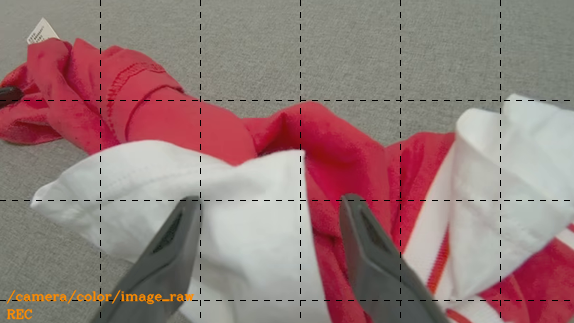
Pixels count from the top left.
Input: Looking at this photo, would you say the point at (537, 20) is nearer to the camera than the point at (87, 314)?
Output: no
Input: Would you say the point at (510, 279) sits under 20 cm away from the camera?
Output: yes
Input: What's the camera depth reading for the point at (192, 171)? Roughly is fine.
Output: approximately 11 cm
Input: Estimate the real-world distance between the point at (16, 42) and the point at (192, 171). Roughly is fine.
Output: approximately 36 cm
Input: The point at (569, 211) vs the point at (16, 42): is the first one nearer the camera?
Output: yes
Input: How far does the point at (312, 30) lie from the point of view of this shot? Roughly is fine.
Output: approximately 27 cm
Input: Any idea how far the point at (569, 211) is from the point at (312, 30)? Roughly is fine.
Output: approximately 21 cm
